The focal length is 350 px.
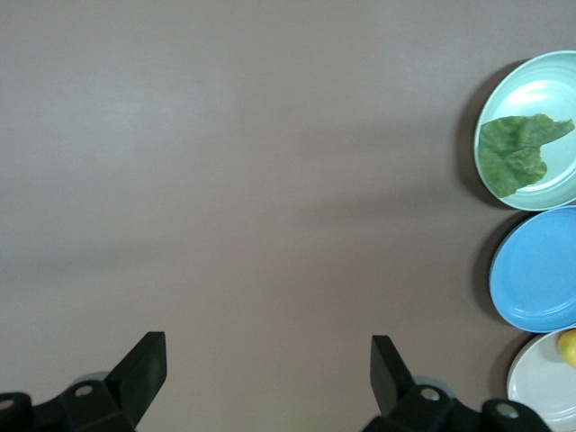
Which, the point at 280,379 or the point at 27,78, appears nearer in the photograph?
the point at 27,78

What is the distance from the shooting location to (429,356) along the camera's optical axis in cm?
55.2

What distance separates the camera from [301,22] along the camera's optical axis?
1.386 feet

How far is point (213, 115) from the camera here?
443 mm

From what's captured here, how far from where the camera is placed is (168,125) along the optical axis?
1.452 ft

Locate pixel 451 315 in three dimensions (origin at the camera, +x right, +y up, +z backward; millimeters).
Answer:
(248, -148, -536)

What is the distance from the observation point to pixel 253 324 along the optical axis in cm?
52.0

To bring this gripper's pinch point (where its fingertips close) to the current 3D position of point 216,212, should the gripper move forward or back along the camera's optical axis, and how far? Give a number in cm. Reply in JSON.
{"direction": "forward", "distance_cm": 31.0}

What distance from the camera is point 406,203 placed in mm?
489

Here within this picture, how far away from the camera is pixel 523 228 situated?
0.497m

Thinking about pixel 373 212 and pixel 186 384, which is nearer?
pixel 373 212

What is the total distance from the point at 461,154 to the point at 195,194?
36.6cm

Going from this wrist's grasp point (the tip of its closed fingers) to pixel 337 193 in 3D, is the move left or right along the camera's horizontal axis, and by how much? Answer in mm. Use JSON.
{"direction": "right", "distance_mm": 75}

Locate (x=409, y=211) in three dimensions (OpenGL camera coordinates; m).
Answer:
(0.168, 0.011, -0.492)

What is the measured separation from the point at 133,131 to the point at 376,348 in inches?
16.40

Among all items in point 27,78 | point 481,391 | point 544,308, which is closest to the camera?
point 27,78

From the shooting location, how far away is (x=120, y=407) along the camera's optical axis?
0.114 metres

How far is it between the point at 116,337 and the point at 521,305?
24.01 inches

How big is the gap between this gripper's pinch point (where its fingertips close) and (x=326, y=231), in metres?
0.335

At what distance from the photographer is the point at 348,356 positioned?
0.543 meters

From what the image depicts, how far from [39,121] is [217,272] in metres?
0.295

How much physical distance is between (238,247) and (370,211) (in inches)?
7.49

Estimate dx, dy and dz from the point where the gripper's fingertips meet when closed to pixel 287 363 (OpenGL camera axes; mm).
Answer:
(5, -160, -375)

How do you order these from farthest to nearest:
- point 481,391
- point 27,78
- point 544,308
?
point 481,391 → point 544,308 → point 27,78

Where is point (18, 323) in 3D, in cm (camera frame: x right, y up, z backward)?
(-39.2, -14.9, -49.8)

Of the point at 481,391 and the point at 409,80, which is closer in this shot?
the point at 409,80

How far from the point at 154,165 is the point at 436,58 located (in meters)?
0.389
